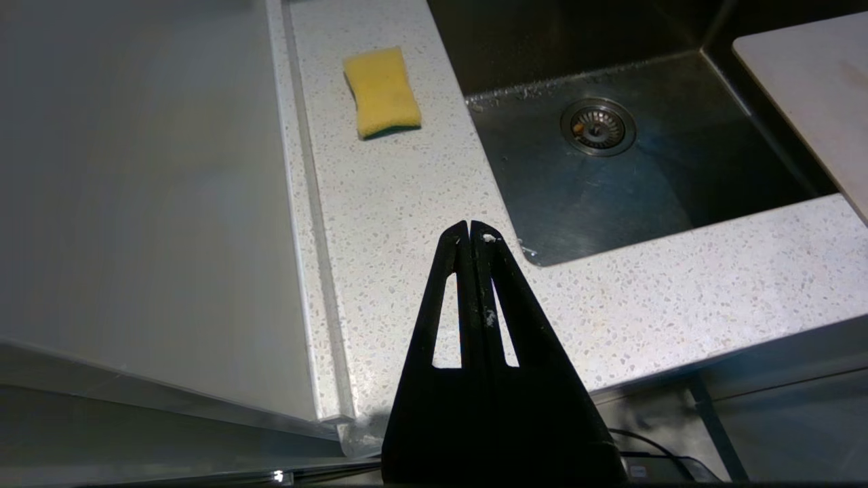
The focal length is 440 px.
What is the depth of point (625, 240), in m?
0.621
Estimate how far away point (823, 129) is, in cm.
41.2
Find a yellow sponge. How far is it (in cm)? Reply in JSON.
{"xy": [375, 70], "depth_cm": 38.3}
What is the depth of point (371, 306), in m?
0.323
